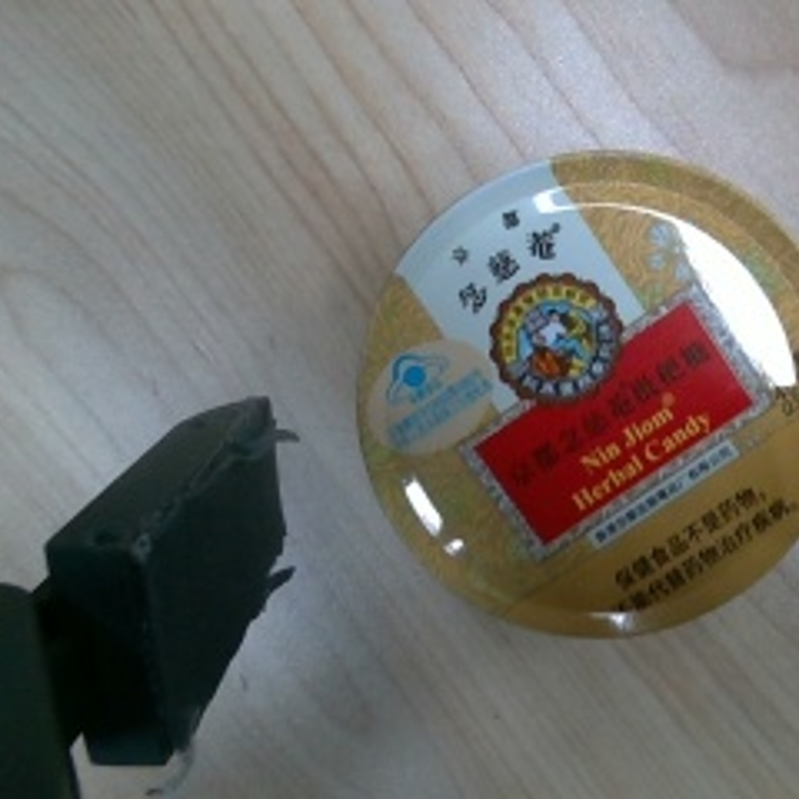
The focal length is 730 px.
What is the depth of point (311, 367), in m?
0.124
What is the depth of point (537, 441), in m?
0.102
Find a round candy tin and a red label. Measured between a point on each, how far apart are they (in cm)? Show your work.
Round candy tin: at (607, 381), depth ≈ 10.1 cm
Red label: at (577, 454), depth ≈ 10.3 cm
Offset across the image ≈ 1.1 cm
Depth offset = 10.3 − 10.1 = 0.2 cm
Distance = √(offset across the image² + depth offset²) = √(1.1² + 0.2²) = 1.1 cm
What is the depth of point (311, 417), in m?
0.125
